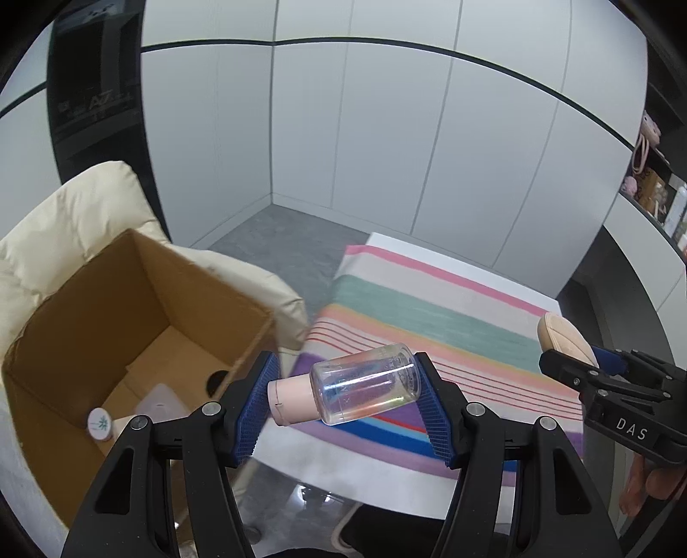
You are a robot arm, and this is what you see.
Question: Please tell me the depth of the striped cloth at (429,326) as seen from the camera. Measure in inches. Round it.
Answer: roughly 17in

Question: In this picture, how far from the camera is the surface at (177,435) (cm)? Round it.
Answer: roughly 6cm

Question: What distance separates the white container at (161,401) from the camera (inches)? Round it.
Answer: roughly 11in

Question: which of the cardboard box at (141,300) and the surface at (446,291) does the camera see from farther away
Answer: the surface at (446,291)

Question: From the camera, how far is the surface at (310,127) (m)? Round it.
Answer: roughly 1.16m

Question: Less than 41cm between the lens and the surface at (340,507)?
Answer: no

